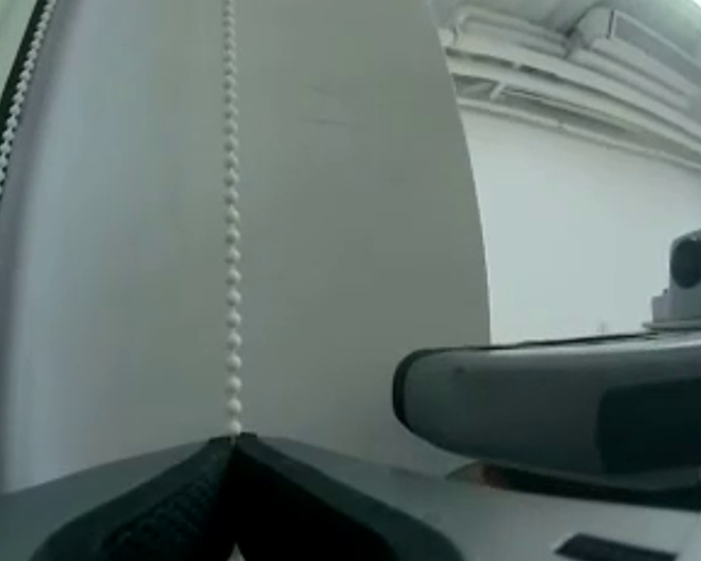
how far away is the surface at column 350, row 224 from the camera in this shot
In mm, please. Looks like 159 mm.
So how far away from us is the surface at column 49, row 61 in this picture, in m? 0.126 m.
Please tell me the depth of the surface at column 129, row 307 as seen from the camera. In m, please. About 0.125 m.
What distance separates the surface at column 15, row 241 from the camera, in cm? It's roughly 11.1 cm from the lens.
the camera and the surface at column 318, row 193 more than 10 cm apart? Yes
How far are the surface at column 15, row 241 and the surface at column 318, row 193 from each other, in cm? I get 13.7 cm.
